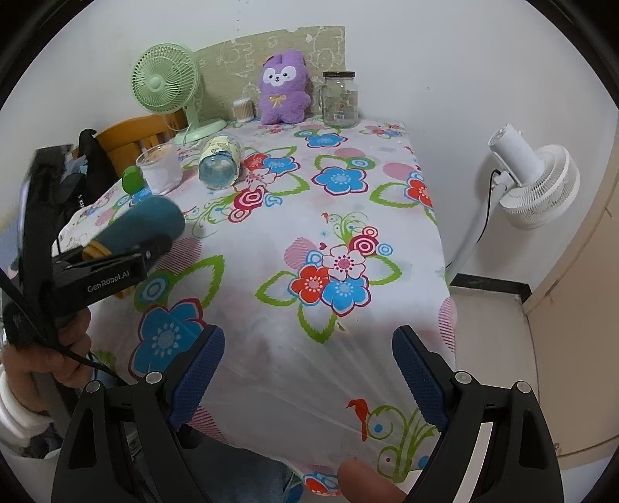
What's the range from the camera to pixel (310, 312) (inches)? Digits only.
7
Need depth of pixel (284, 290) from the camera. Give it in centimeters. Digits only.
20
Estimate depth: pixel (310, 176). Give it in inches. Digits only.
13
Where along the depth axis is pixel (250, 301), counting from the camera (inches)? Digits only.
8
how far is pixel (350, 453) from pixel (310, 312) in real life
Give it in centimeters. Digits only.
11
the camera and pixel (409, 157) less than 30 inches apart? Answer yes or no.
yes
